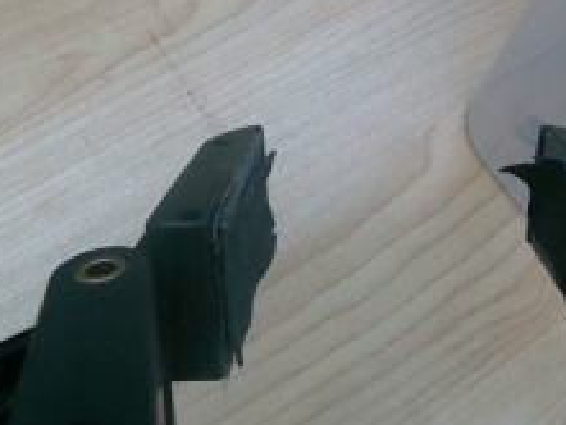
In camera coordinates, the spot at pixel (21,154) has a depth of 203 mm.
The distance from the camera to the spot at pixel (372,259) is 193 mm.
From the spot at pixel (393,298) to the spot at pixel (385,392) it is 31 mm.
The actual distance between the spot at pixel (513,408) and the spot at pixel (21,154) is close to 187 mm.
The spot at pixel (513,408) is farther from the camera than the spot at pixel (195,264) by 98 mm.
